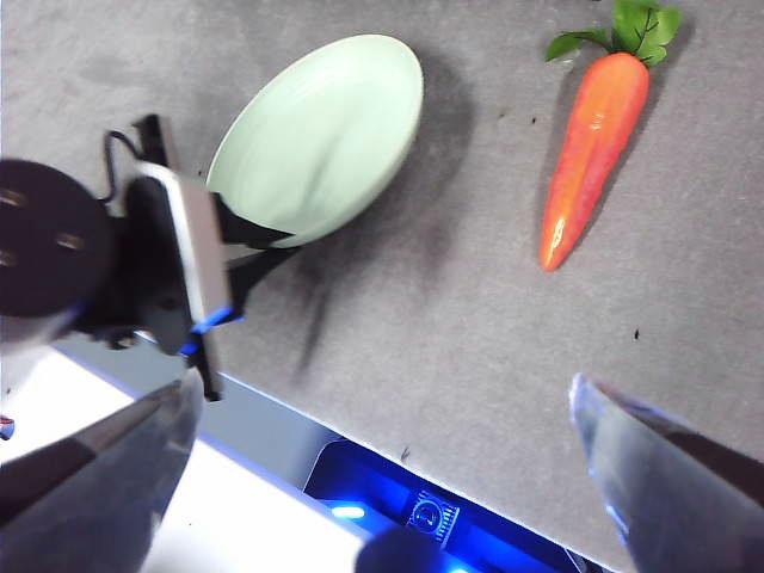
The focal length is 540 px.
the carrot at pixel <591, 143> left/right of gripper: Right
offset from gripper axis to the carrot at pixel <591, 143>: Right: 12.3 cm; up: 3.3 cm
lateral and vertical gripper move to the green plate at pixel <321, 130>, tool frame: Left: 5.7 cm; up: 3.0 cm
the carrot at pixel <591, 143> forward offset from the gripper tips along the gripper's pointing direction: 22.3 cm
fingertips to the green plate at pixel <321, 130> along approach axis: 34.5 cm
